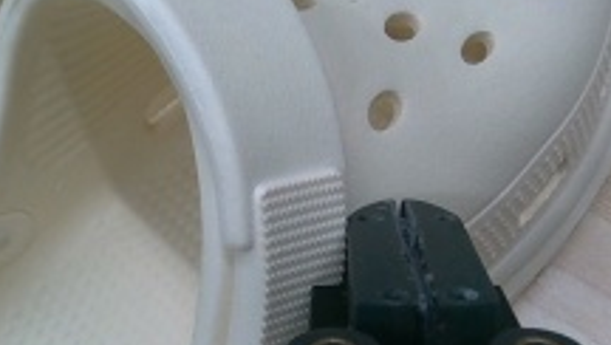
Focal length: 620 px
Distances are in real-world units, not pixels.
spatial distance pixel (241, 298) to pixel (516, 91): 76 mm
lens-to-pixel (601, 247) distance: 158 mm
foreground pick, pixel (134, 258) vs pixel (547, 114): pixel (547, 114)
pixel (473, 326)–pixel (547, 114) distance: 72 mm
